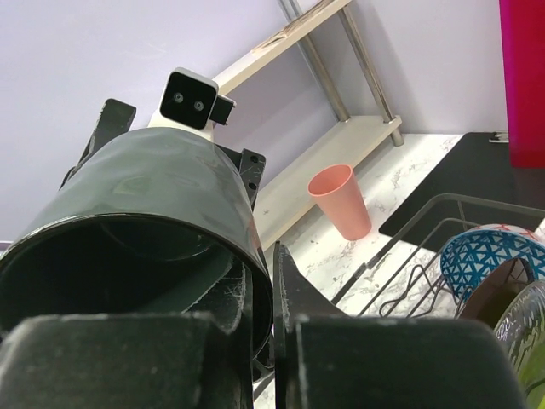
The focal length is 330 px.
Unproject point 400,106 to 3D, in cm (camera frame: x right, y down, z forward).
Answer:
(30.4, -23.1, 77.7)

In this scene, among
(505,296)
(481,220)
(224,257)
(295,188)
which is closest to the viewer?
(224,257)

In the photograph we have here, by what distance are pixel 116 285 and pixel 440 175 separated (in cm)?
62.6

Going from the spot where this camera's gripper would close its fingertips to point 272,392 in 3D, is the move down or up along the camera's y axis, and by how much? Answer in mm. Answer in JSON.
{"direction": "down", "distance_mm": 249}

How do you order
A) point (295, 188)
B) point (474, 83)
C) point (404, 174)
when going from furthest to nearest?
point (295, 188), point (404, 174), point (474, 83)

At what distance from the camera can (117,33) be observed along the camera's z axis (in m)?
0.649

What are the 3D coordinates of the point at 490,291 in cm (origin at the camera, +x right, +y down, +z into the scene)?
(17.8, 7.0, 26.7)

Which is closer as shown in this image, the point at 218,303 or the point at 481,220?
the point at 218,303

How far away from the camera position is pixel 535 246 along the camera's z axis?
1.018 feet

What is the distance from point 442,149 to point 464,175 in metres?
0.111

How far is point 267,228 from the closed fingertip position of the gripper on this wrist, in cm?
54.8

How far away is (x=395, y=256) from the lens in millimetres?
544

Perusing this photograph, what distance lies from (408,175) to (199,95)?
53.3 centimetres

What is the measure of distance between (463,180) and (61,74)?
767mm

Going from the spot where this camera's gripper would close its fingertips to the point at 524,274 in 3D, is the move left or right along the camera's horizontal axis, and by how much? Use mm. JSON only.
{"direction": "right", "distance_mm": 224}

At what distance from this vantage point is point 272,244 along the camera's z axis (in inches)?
27.78

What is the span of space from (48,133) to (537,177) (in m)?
0.854

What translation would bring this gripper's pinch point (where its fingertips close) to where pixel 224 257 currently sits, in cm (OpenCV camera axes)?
(-2.3, 0.8, 3.2)

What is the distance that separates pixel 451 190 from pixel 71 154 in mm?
726

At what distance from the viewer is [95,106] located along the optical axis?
660mm

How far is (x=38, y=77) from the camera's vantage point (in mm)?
604

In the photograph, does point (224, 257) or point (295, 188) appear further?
point (295, 188)

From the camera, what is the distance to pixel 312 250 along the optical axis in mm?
669

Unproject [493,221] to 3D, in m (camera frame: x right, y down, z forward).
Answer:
(0.334, 0.024, 0.495)

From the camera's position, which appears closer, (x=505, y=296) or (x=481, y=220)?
(x=505, y=296)

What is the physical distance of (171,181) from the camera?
11.9 cm

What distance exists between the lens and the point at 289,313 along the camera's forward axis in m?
0.075
